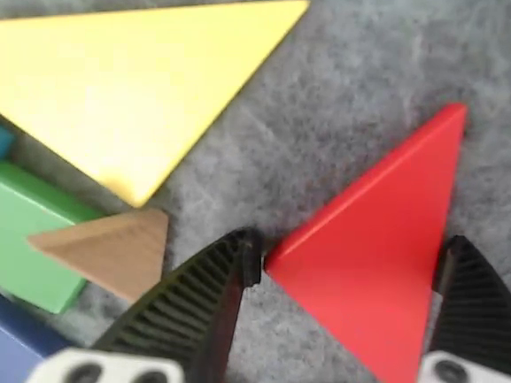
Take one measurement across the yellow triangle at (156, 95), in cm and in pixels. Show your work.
Actual size ≈ 4.3 cm
Edge pixels: (151, 10), (163, 182)
Size in the image = √((163 - 151)² + (182 - 10)²) = 172 px
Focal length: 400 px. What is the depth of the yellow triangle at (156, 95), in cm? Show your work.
Distance from the camera = focal length · actual size / size in the image = 400 · 4.3 / 172 = 10.0 cm
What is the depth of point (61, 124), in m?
0.102
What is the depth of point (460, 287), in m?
0.096
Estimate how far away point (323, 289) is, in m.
0.118
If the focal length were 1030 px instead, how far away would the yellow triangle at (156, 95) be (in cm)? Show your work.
Distance from the camera = focal length · actual size / size in the image = 1030 · 4.3 / 172 = 25.8 cm
